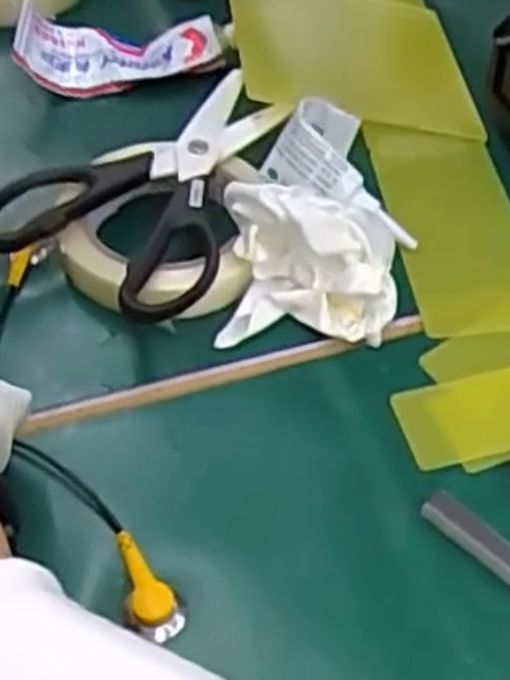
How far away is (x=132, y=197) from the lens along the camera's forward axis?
0.534 meters

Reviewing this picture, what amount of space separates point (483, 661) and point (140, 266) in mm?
241

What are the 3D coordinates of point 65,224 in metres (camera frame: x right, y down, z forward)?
(-0.093, -0.056, 0.491)

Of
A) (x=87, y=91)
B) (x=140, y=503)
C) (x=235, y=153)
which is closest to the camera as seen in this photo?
(x=140, y=503)

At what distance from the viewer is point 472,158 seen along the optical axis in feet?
1.876

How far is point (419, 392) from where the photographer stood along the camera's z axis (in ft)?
1.480

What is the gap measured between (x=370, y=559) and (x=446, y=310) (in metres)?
0.137

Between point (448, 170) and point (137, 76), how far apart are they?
0.651ft

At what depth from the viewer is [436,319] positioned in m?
0.481

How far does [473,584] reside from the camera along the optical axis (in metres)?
0.396

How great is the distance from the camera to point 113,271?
1.561 ft

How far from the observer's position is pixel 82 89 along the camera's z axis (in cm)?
61.1

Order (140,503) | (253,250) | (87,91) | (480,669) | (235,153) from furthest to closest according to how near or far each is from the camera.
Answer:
(87,91)
(235,153)
(253,250)
(140,503)
(480,669)

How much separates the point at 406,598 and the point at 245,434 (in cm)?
10.3

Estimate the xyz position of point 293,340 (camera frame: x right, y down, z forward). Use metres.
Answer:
(0.019, 0.001, 0.476)

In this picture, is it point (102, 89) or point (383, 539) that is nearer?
point (383, 539)

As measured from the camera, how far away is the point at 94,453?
0.434 meters

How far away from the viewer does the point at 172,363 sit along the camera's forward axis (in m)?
0.472

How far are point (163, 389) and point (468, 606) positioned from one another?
0.167 metres

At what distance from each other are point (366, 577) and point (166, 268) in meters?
0.175

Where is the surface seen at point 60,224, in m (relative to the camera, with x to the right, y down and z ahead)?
(-0.095, -0.055, 0.487)

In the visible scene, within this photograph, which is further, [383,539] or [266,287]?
[266,287]

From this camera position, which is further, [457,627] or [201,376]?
[201,376]
